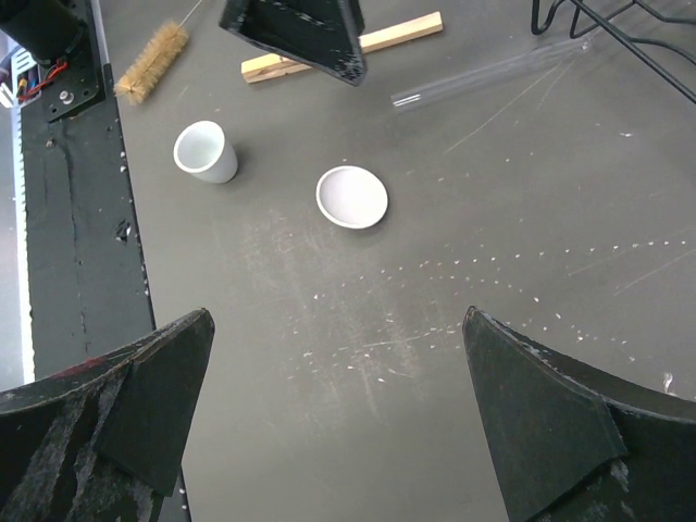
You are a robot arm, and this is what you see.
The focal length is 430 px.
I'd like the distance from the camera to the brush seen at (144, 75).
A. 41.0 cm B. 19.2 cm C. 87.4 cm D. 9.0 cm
A. 41.0 cm
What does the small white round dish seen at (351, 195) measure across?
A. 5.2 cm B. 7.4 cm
A. 5.2 cm
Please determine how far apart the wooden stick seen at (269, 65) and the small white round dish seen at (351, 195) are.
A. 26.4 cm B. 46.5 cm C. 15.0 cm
C. 15.0 cm
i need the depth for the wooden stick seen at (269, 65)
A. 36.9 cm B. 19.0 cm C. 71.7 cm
A. 36.9 cm
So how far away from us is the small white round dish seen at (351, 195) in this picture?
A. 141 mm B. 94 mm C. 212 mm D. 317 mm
D. 317 mm
